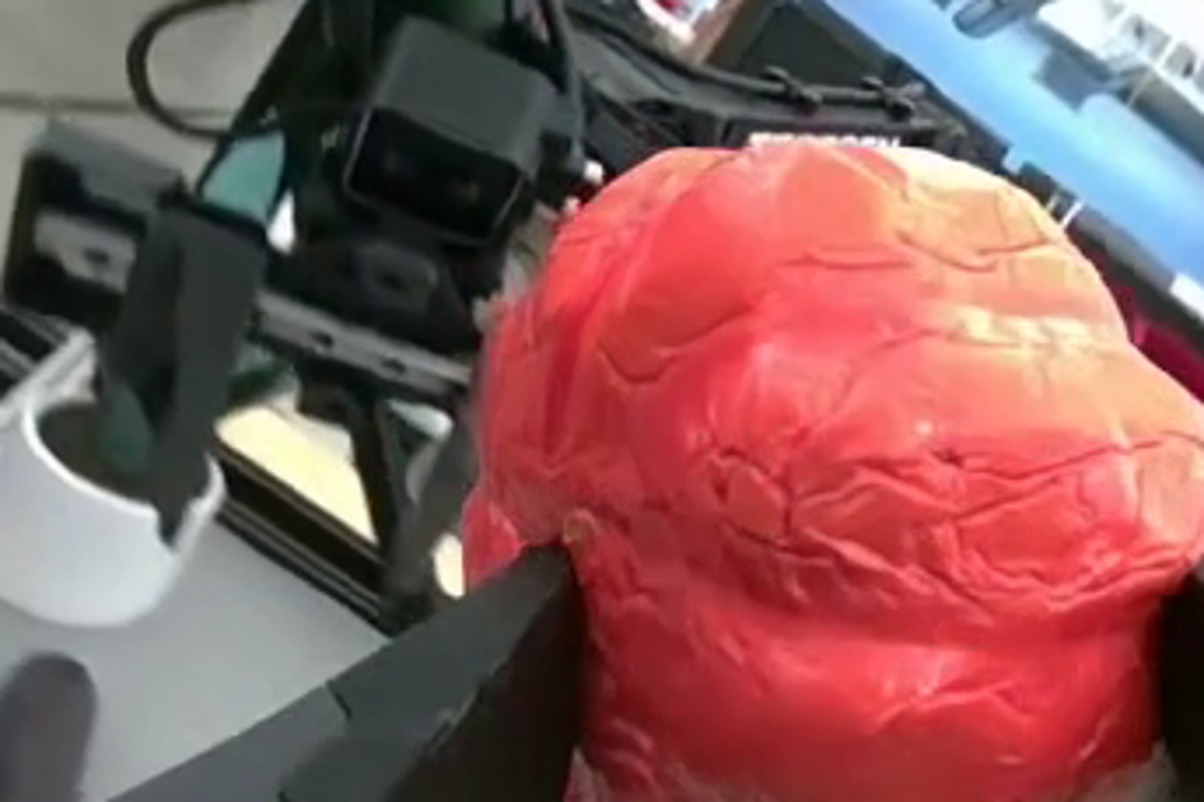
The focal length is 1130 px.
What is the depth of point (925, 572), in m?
0.092
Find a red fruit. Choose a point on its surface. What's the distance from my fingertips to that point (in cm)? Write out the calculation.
Where the fingertips would meet: pixel (855, 583), depth ≈ 10.9 cm
Red fruit: pixel (831, 506), depth ≈ 9.1 cm
Ahead = object depth - fingertip depth = 9.1 - 10.9 = -1.8 cm
Right of the fingertips ≈ -0.4 cm
Down from the fingertips ≈ -0.9 cm
Straight-line distance = sqrt(ahead^2 + right^2 + down^2) = sqrt((-1.8)^2 + (-0.4)^2 + (-0.9)^2) = 2.1 cm
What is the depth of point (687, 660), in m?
0.095
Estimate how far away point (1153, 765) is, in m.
0.101
